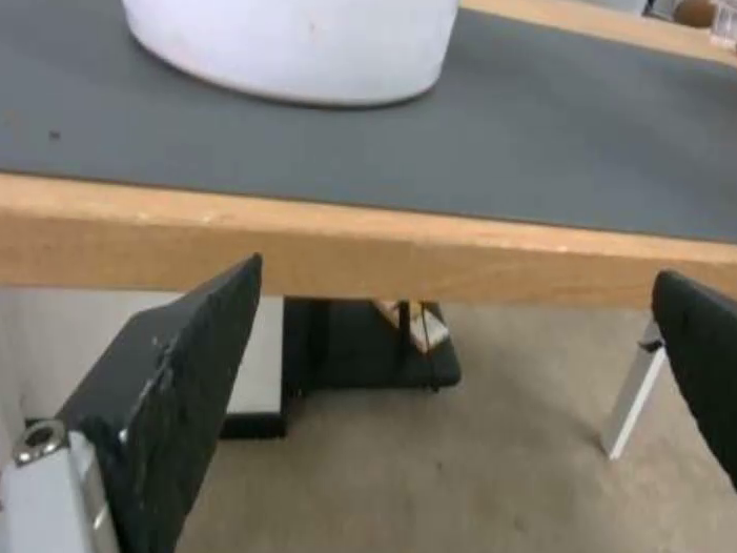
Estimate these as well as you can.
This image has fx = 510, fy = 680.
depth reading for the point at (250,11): 245 millimetres
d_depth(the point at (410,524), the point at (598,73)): 605 millimetres
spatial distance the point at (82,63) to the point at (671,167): 333 millimetres
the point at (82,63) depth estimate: 273 millimetres
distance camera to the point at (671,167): 300 millimetres
